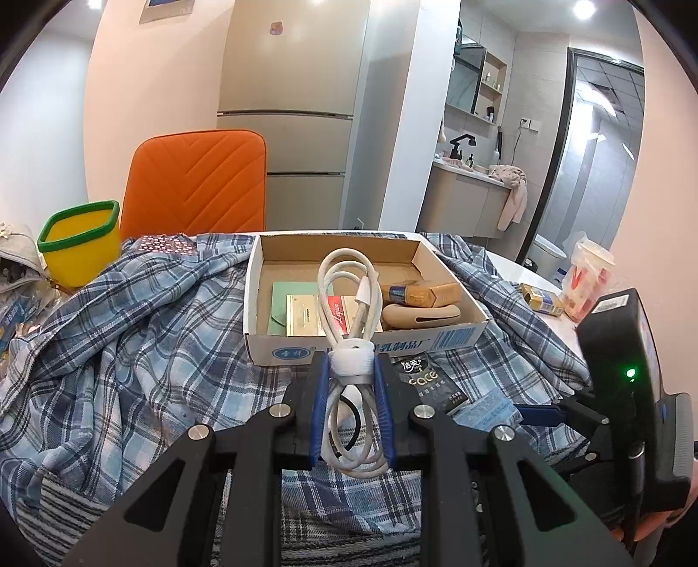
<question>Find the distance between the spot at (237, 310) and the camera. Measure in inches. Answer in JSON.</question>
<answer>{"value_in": 10.6}</answer>
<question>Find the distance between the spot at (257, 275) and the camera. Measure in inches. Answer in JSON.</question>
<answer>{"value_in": 11.7}</answer>
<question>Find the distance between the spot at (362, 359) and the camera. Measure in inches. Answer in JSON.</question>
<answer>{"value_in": 4.4}</answer>
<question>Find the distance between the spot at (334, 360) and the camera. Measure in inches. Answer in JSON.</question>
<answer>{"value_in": 4.5}</answer>
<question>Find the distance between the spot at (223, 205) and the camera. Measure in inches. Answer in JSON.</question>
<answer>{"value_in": 18.2}</answer>
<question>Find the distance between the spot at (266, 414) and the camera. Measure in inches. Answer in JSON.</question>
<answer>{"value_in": 2.9}</answer>
